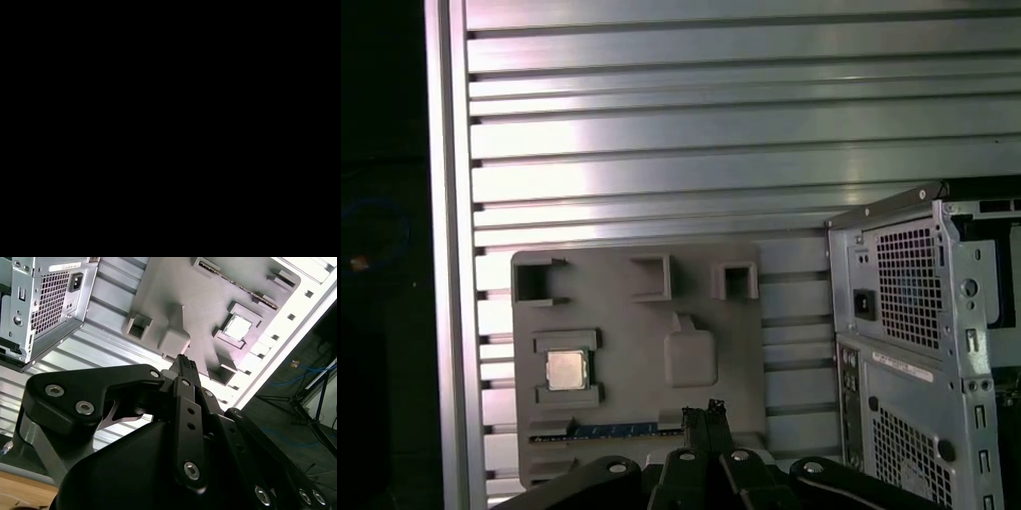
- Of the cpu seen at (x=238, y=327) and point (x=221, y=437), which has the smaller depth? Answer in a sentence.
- Of the two, the cpu seen at (x=238, y=327) and point (x=221, y=437), the one nearest the camera is point (x=221, y=437).
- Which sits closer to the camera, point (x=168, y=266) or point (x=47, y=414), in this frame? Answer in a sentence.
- Weighing point (x=168, y=266) against point (x=47, y=414) for camera distance, the nearer is point (x=47, y=414).
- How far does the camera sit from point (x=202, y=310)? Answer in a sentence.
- Looking through the camera, point (x=202, y=310) is about 339 mm away.
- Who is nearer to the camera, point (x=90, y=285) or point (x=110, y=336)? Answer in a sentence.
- Of point (x=90, y=285) and point (x=110, y=336), the lower depth value goes to point (x=90, y=285).
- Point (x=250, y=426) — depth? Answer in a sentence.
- The depth of point (x=250, y=426) is 112 mm.
